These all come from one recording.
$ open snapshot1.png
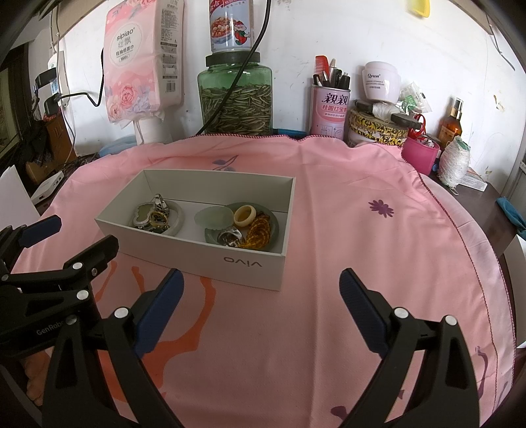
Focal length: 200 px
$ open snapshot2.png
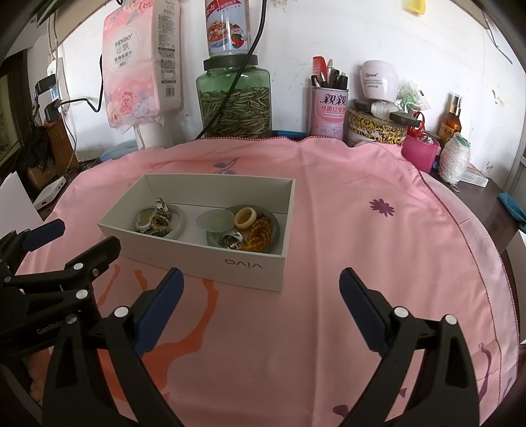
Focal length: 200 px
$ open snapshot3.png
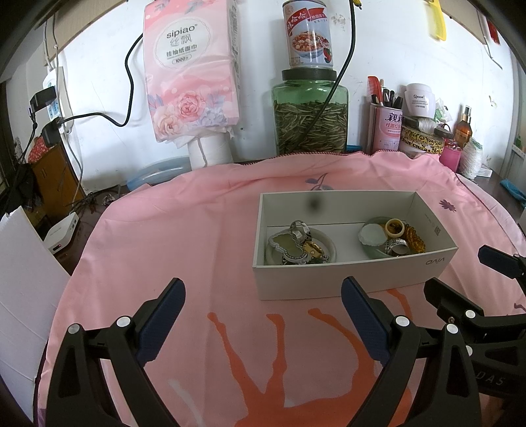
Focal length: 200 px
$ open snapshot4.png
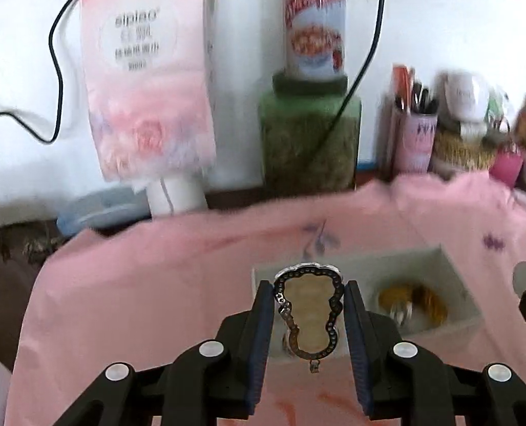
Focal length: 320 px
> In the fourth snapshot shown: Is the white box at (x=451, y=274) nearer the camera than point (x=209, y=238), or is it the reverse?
the white box at (x=451, y=274)
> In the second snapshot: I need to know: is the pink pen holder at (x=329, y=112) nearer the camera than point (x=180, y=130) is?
yes
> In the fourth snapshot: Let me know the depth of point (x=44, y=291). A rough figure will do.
around 28 centimetres
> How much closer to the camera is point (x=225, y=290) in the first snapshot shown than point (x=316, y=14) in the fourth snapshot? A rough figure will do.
10 centimetres
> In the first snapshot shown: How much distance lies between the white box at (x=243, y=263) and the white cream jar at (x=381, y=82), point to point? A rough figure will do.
around 32 centimetres
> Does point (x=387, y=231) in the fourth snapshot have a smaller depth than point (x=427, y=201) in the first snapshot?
no
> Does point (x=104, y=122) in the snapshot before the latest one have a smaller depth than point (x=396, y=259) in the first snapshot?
no
